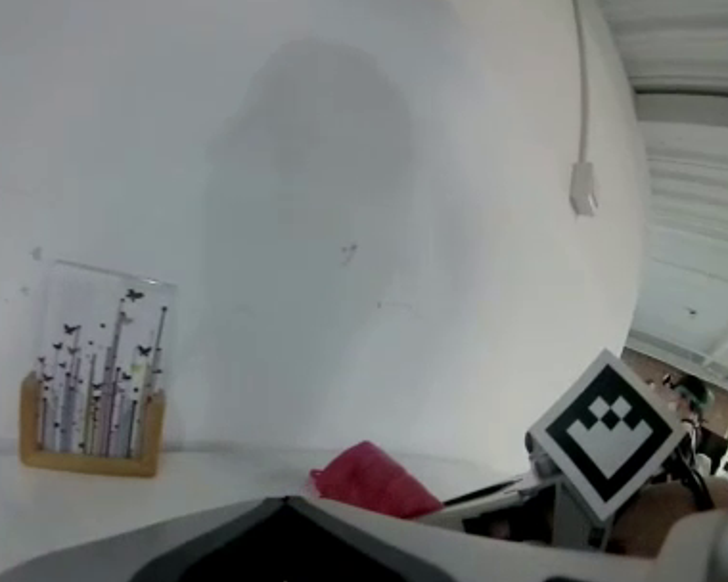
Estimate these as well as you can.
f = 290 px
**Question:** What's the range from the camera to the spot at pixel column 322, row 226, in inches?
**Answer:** 9.8in

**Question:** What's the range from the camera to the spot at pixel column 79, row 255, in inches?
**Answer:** 5.3in

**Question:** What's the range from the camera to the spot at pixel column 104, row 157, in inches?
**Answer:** 5.5in

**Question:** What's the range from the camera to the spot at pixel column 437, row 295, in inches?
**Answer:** 13.7in

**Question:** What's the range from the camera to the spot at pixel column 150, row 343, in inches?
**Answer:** 6.3in

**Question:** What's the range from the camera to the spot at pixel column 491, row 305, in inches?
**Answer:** 16.9in

